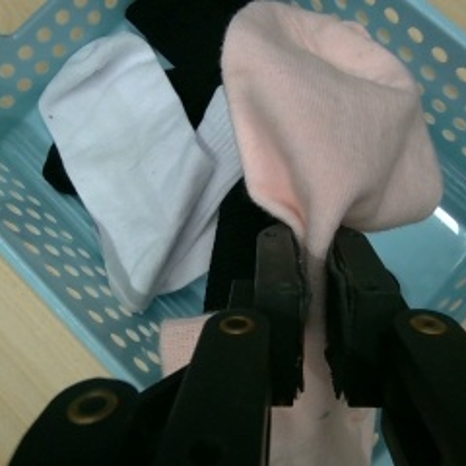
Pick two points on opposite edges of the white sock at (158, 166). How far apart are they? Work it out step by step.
Actual size: about 16.4 cm
Edge pixels: (106, 37), (202, 275)
Size in pixels = sqrt((202 - 106)^2 + (275 - 37)^2) = 257 px
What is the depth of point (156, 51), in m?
0.28
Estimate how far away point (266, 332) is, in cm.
6.9
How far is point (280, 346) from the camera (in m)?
0.08
